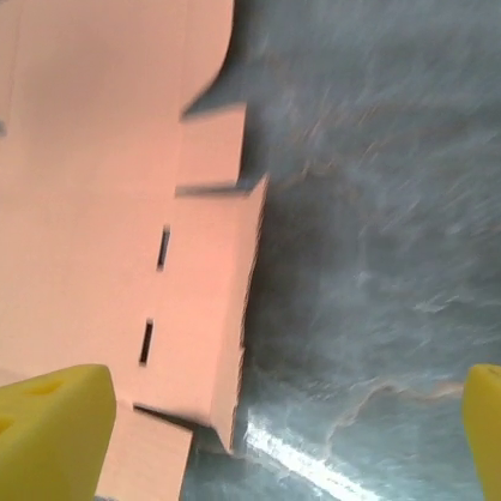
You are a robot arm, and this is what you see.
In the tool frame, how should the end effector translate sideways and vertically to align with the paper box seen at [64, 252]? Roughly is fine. 12cm left / 6cm down
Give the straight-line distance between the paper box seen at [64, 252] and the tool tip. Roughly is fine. 21cm
